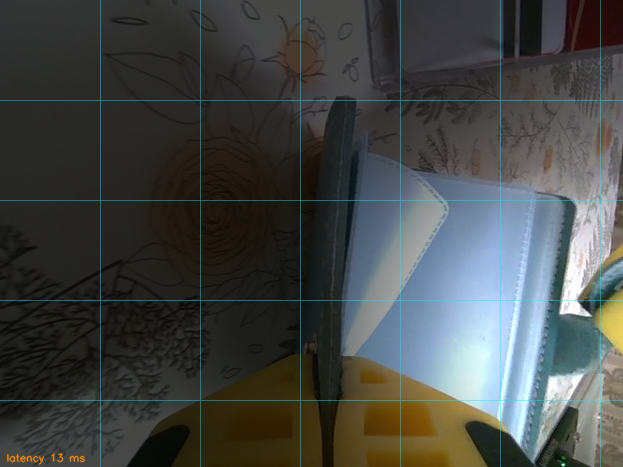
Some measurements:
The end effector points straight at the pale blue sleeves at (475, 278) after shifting 1.8 inches right and 0.0 inches up.
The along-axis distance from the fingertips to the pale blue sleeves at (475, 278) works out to 1.5 inches.
